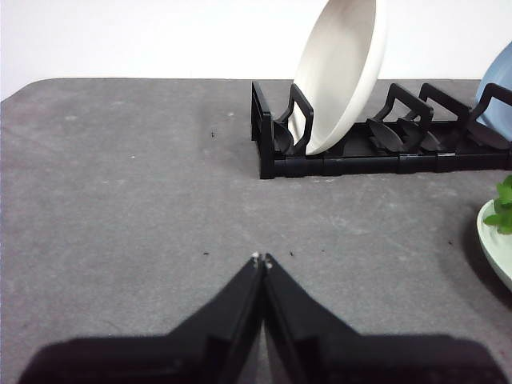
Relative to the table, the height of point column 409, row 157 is 0.7 inches.
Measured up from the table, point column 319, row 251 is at 0.0 inches.
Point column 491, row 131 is 1.2 inches above the table.
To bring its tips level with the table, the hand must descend 4.9 inches.
